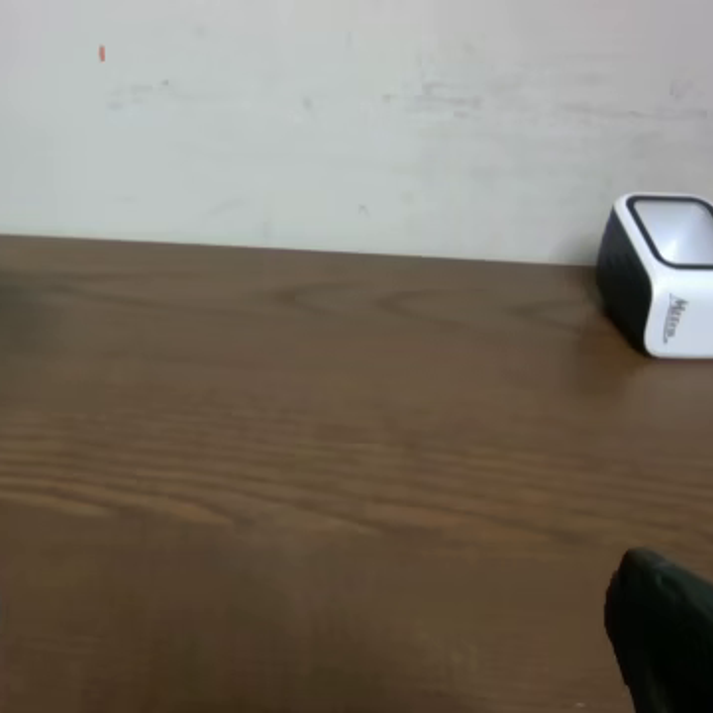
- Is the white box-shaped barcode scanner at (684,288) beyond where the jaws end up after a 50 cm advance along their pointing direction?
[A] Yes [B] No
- B
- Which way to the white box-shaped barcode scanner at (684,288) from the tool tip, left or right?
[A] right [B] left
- A
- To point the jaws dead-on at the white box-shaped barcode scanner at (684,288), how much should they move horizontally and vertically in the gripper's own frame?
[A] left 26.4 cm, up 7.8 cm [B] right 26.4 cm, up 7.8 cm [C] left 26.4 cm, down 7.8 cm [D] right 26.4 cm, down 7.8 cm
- D
